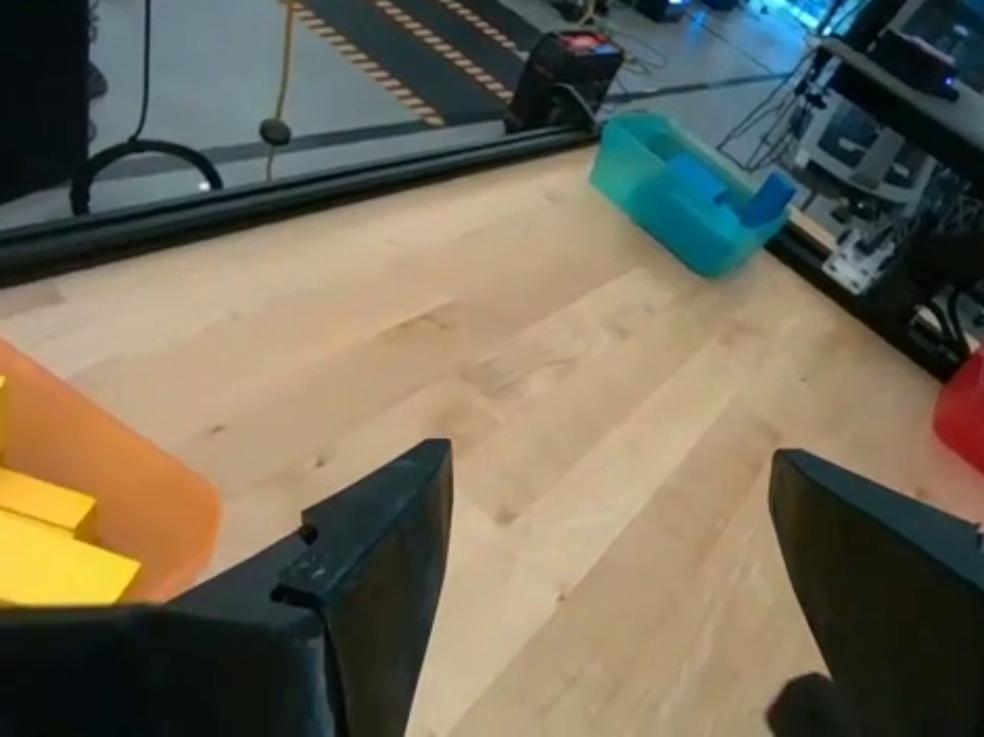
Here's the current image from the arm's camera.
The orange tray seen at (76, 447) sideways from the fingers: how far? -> 19.8 centimeters to the left
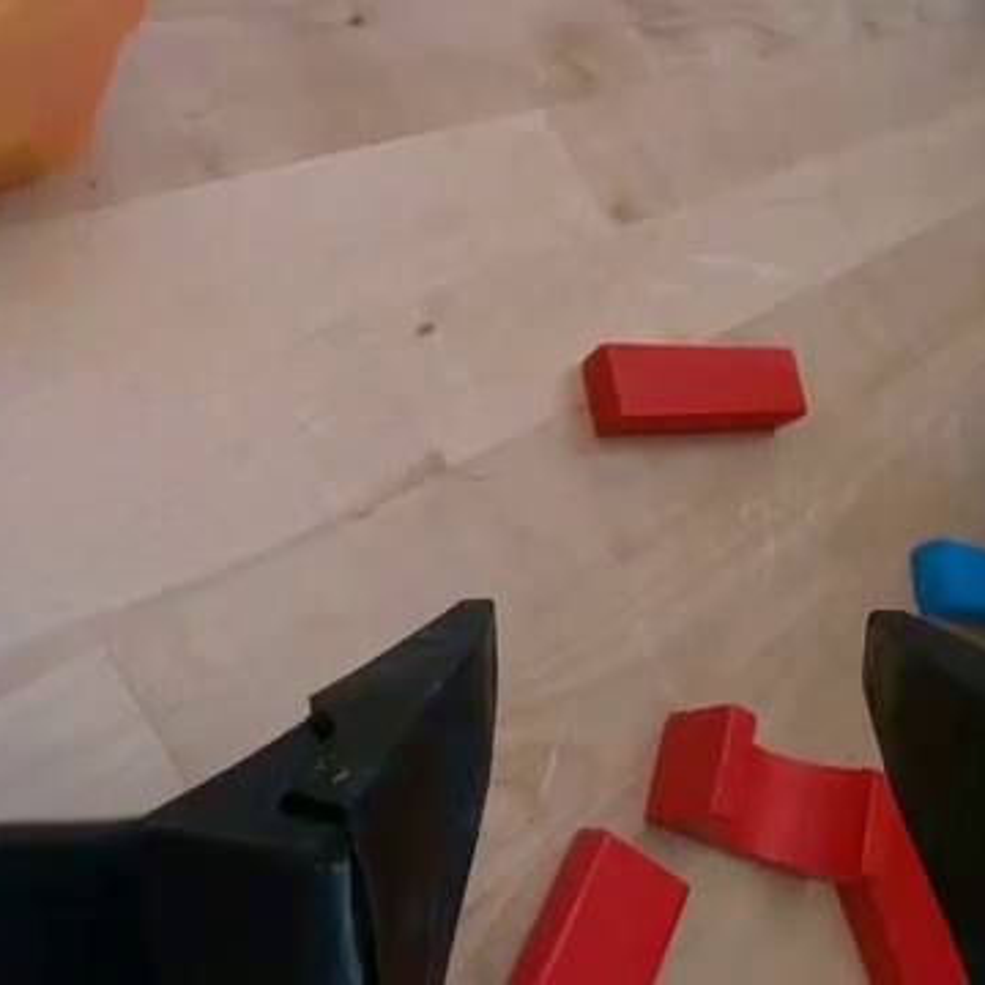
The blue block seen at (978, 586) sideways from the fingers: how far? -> 12.4 centimeters to the right
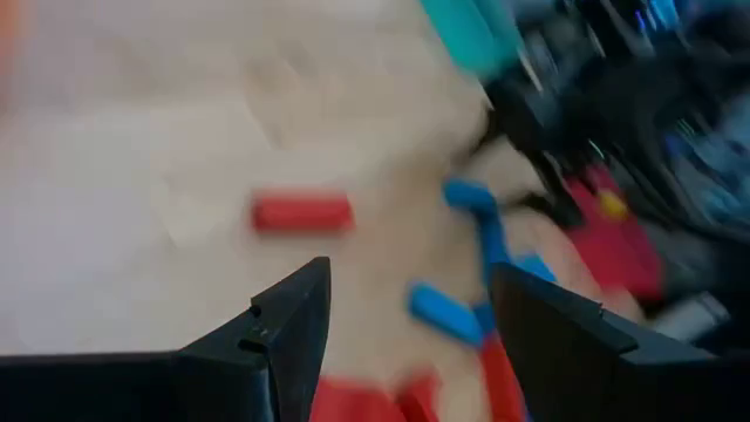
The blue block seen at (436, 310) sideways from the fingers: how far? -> 3.9 centimeters to the right
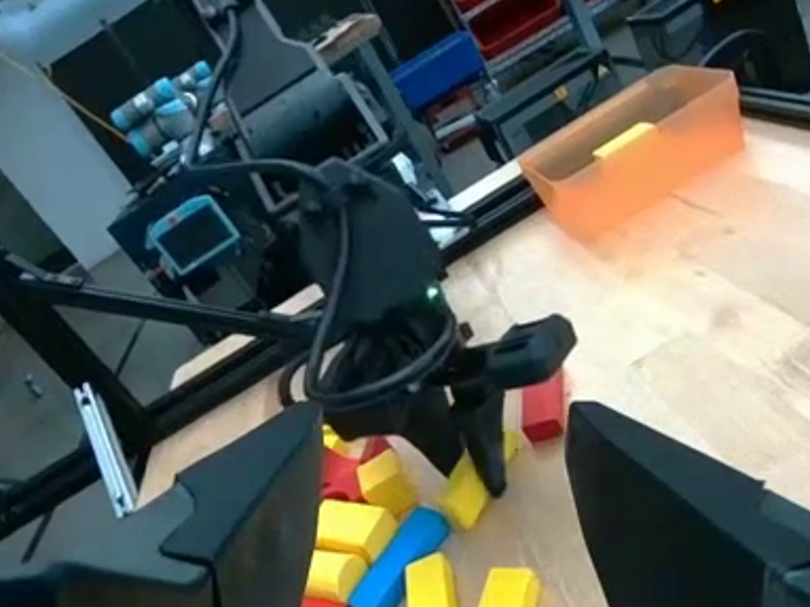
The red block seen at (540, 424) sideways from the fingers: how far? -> 9.0 centimeters to the right
